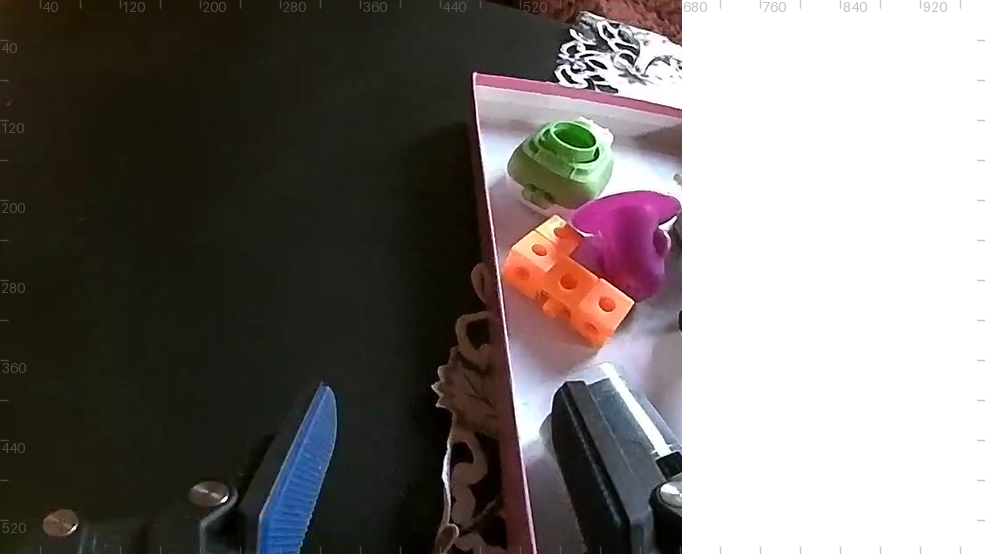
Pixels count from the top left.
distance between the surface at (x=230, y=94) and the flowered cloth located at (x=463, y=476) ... 11.2 inches
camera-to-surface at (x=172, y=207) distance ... 10.8 inches
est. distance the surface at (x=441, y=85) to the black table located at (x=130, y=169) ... 8.7 inches
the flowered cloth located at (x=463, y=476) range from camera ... 7.2 inches
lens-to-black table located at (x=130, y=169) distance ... 11.6 inches
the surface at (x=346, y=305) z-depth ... 9.2 inches
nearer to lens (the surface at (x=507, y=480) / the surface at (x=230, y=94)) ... the surface at (x=507, y=480)
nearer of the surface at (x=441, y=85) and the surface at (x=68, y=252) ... the surface at (x=68, y=252)
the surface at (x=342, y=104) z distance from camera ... 13.2 inches
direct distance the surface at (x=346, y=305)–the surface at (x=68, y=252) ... 6.0 inches
